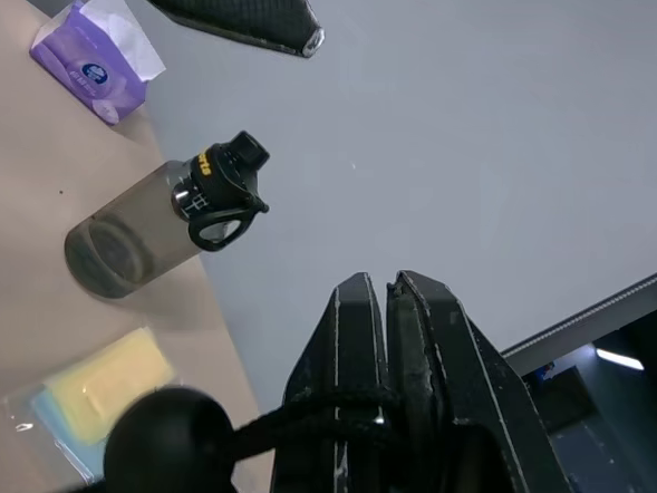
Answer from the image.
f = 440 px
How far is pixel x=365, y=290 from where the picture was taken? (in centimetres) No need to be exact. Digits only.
8

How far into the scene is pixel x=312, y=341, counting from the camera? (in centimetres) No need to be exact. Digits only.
7

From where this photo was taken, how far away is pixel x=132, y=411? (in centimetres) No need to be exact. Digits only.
7

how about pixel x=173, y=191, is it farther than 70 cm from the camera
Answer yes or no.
No.

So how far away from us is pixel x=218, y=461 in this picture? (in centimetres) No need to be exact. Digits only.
7

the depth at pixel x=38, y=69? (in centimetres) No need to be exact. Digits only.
51

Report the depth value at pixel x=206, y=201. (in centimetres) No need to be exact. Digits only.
37

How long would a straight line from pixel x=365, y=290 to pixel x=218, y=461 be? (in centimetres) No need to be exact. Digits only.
4

